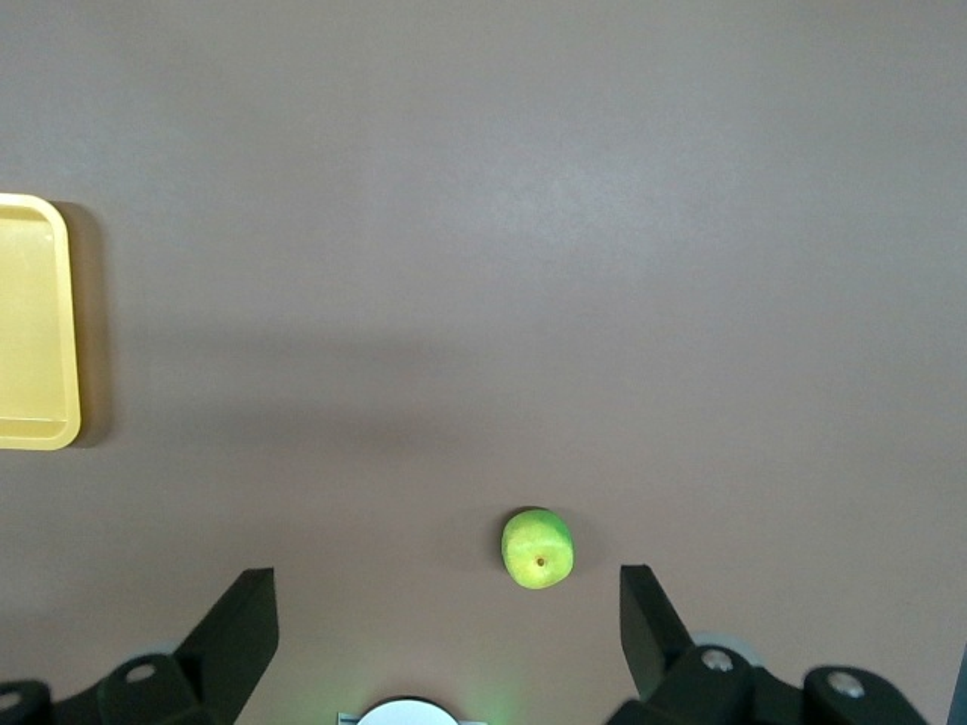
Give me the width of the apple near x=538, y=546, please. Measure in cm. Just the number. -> 7.9
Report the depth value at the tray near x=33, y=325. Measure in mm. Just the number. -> 625
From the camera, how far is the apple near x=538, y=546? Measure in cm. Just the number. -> 61.1
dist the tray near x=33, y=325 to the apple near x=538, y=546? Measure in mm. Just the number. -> 591
